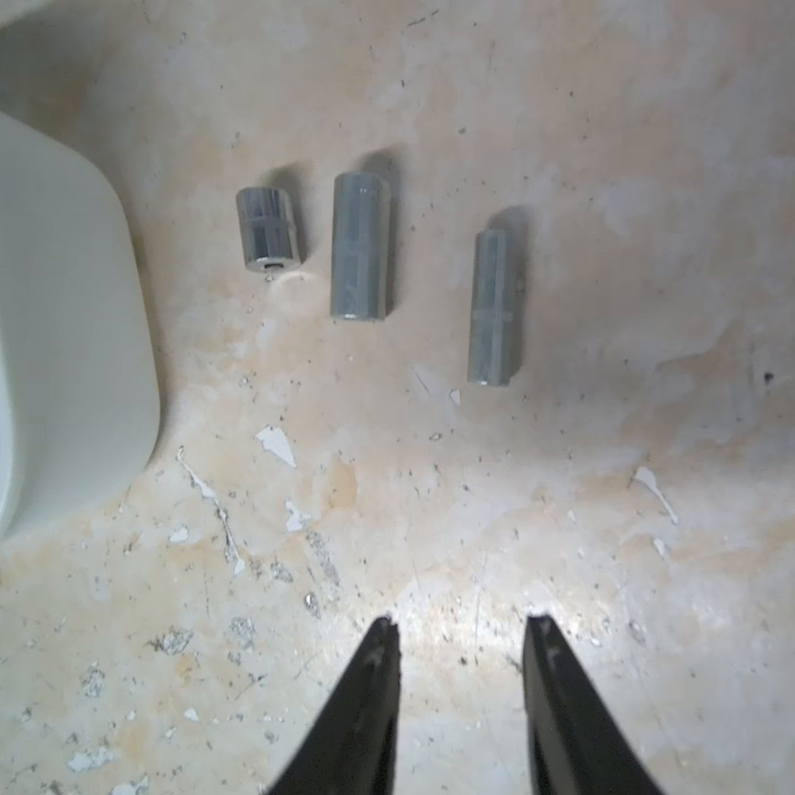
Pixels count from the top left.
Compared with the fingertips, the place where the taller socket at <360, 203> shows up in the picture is higher.
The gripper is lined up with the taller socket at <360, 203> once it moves 3 centimetres to the left and 7 centimetres up.
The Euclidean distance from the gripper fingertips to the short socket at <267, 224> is 14 centimetres.
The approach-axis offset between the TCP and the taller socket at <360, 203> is 10 centimetres.
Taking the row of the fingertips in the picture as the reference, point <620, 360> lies above it.
